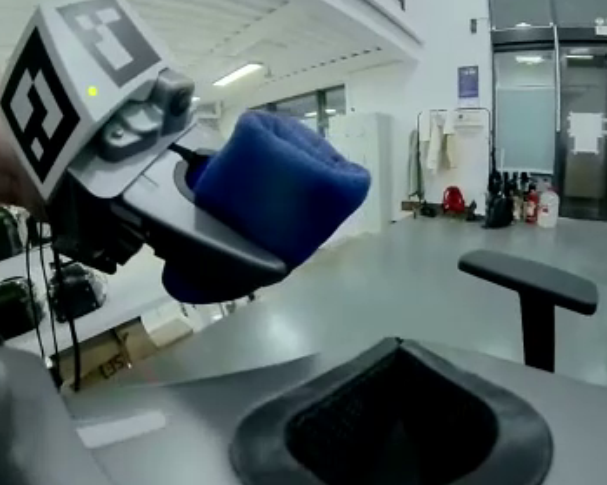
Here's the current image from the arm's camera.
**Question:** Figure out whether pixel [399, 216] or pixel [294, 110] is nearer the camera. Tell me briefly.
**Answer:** pixel [399, 216]

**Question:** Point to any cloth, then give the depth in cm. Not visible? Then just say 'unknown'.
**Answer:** [273, 193], 14 cm

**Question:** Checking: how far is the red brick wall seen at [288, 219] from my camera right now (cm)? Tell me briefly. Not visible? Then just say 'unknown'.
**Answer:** unknown

